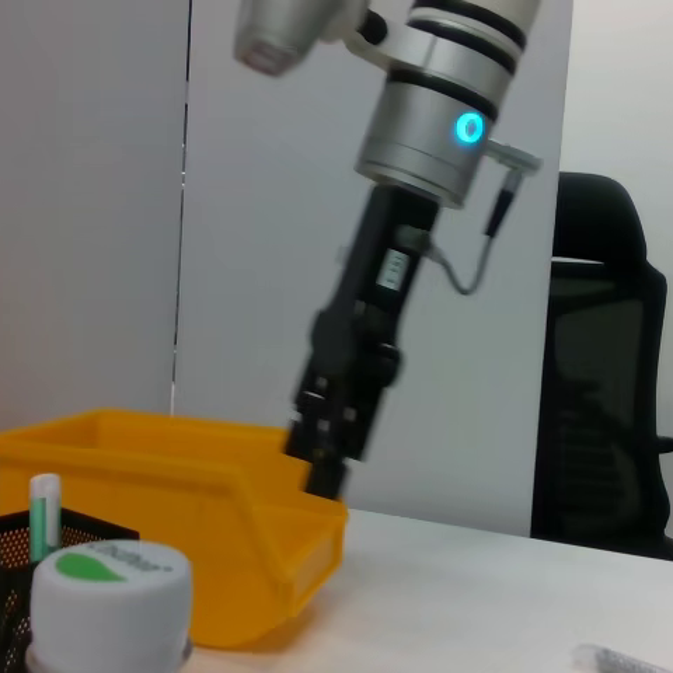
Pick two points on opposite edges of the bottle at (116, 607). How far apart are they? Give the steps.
Actual span ≈ 3.1 cm
Edges: (31, 607), (191, 607)
Span in pixels = 191 - 31 = 160 px
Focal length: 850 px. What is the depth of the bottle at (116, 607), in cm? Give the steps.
Depth = focal length × actual span / span in pixels = 850 × 3.1 / 160 = 16.5 cm
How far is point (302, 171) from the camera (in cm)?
90.6
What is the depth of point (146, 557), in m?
0.180
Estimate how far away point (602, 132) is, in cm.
252.9
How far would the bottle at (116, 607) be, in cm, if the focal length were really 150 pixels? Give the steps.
Depth = focal length × actual span / span in pixels = 150 × 3.1 / 160 = 2.9 cm
